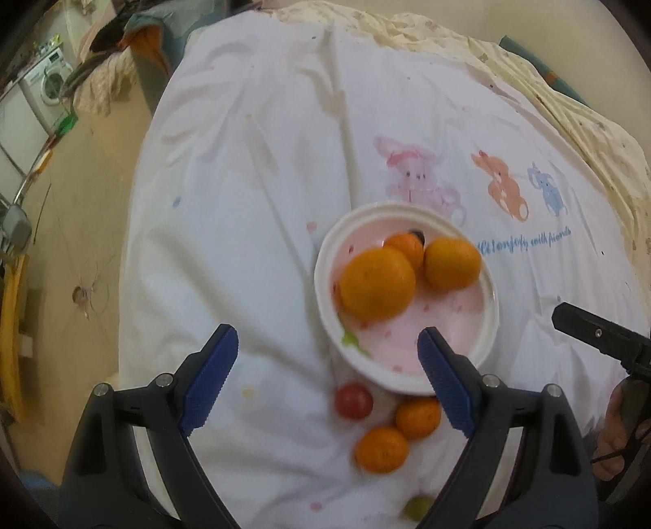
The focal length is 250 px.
Which sits further from the lens, the small orange at <383, 451> or the bowl? Answer: That would be the bowl.
Does the medium orange at <378, 281> measure wider than 1.7 in across? Answer yes or no. Answer: yes
depth from camera for the bedsheet at <281, 127>
Round it. Answer: It's 11 in away.
